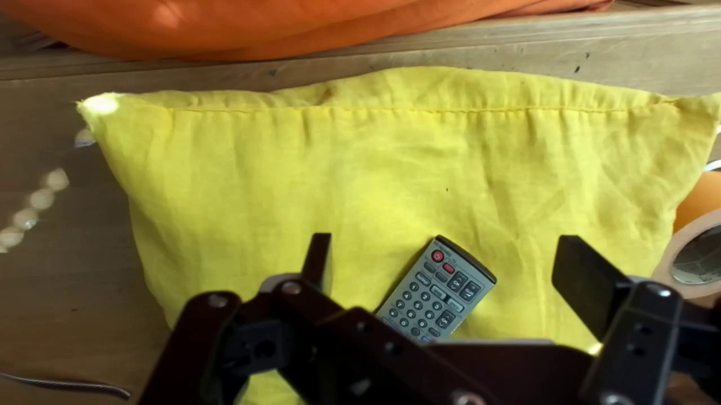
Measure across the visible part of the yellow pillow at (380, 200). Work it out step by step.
Real span ≈ 37.9 cm
Edge pixels: (121, 185), (674, 217)
Span in pixels = √((674 - 121)² + (217 - 185)²) = 554 px
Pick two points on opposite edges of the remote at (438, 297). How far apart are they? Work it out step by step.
Real span ≈ 4.9 cm
Edge pixels: (407, 273), (464, 317)
Span in pixels = √((464 - 407)² + (317 - 273)²) = 72 px
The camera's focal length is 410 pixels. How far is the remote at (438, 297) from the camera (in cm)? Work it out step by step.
Depth = focal length · real span / span in pixels = 410 · 4.9 / 72 = 27.9 cm
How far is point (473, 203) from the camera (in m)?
0.31
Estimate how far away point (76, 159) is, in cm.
33.1
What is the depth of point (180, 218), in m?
0.24
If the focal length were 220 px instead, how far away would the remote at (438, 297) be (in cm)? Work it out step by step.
Depth = focal length · real span / span in pixels = 220 · 4.9 / 72 = 15.0 cm
